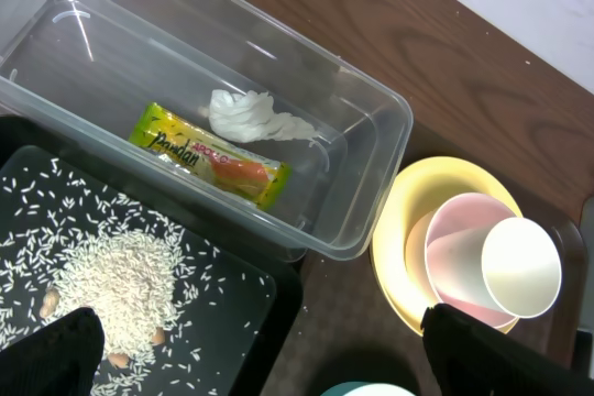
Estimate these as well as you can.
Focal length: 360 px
How far would the fingers have to move in a straight line to touch the yellow plate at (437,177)?
A: 21.9 centimetres
B: 33.3 centimetres
B: 33.3 centimetres

Does the shallow black tray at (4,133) appear on the right-hand side relative to the gripper?
A: Yes
B: No
B: No

how much further forward from the fingertips to the white tissue
A: 36.1 centimetres
B: 23.1 centimetres
C: 56.4 centimetres
B: 23.1 centimetres

How distant is the yellow-green snack wrapper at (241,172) from the gripper fingertips?
A: 22.2 centimetres
B: 10.3 centimetres
A: 22.2 centimetres

how far do the fingers have to go forward to get to the shallow black tray
A: 19.6 centimetres
B: 39.2 centimetres
A: 19.6 centimetres

